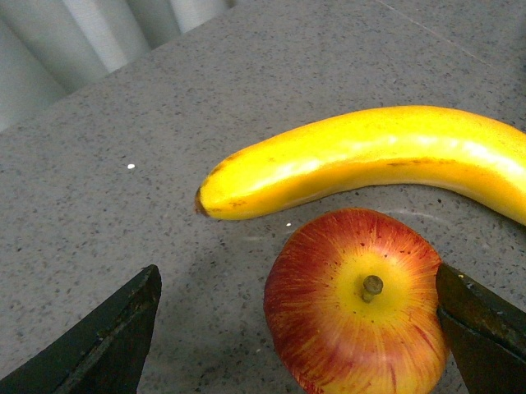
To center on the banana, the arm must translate right.
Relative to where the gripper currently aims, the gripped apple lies 1.8 cm right and 0.6 cm down.
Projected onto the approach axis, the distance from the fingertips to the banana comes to 7.1 cm.
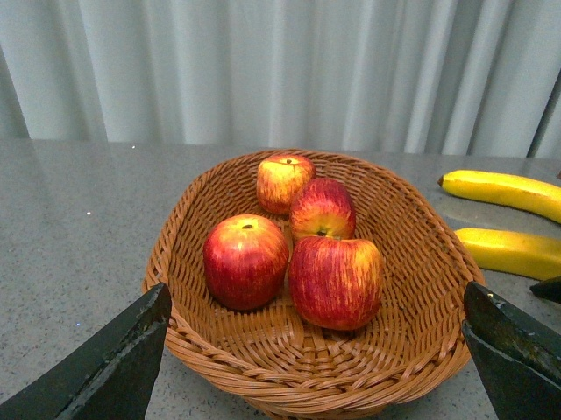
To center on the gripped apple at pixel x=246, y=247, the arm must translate left.
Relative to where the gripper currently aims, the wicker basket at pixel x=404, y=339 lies 8.4 cm right and 14.0 cm down.
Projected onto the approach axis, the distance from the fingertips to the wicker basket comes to 10.0 cm.
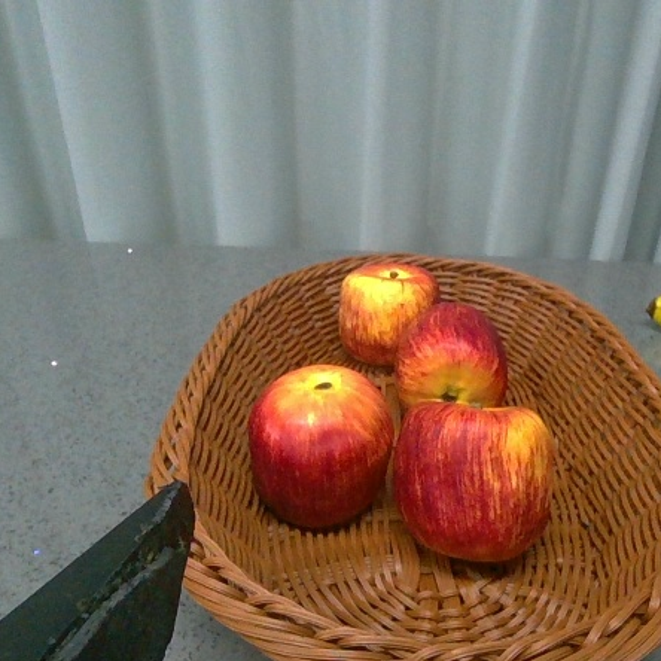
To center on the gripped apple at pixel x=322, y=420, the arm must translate left.
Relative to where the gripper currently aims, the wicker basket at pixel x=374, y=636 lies 1.0 cm left and 7.8 cm down.
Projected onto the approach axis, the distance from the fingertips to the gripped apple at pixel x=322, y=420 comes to 13.3 cm.
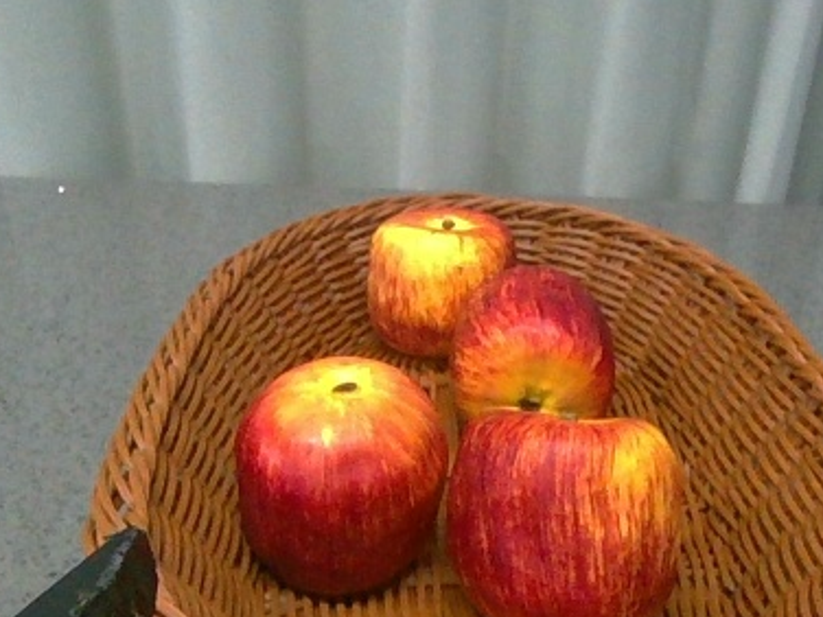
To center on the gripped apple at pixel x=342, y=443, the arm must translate left.
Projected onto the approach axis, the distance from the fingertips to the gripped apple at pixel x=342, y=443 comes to 13.3 cm.
